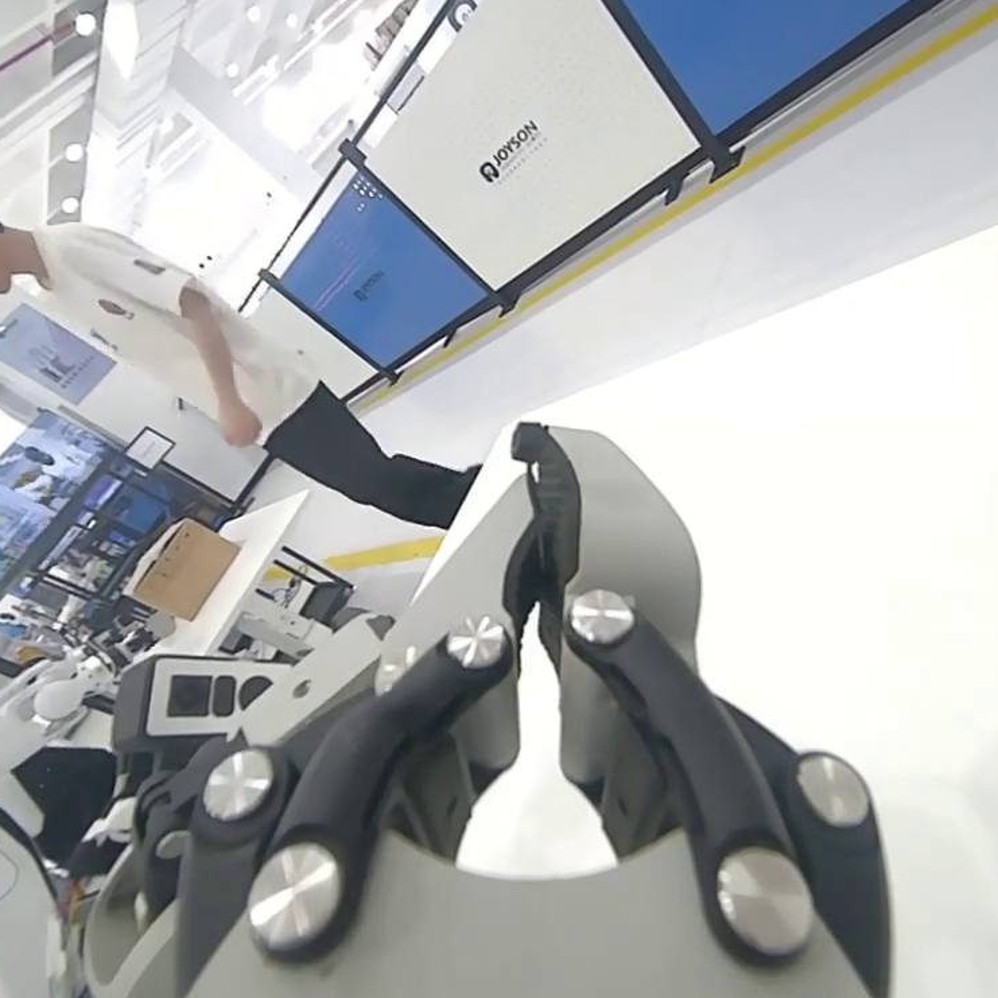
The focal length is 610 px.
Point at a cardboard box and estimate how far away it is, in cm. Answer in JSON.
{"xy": [186, 560], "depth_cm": 162.4}
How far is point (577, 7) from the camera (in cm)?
208.8
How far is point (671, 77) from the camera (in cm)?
217.5
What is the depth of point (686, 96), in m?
2.215
